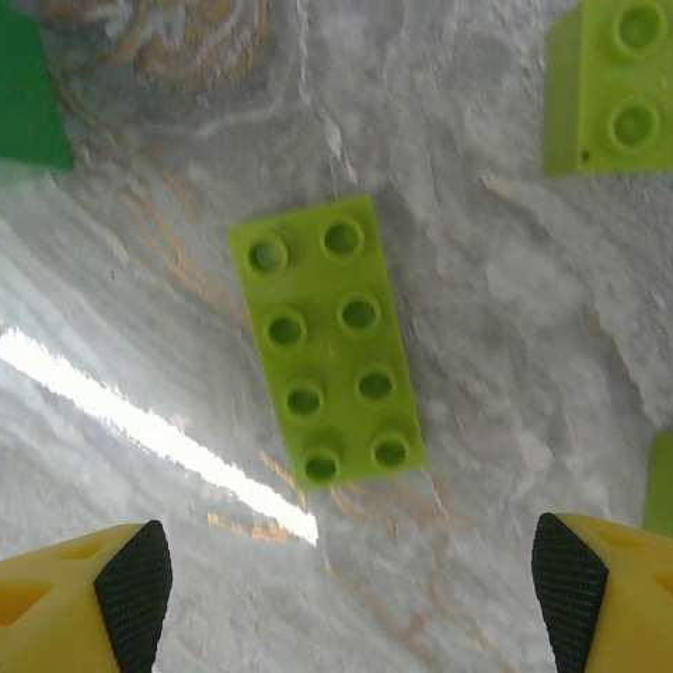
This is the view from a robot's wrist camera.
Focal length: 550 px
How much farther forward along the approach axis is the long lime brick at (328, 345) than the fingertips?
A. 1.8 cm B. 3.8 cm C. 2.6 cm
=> B
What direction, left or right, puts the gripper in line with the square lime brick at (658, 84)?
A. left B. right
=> B
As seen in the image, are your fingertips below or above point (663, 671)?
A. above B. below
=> A
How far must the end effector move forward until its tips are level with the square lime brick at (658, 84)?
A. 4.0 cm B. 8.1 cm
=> A
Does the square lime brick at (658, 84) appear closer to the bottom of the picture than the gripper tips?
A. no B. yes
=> A
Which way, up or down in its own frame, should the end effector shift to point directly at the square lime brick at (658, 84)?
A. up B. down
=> A
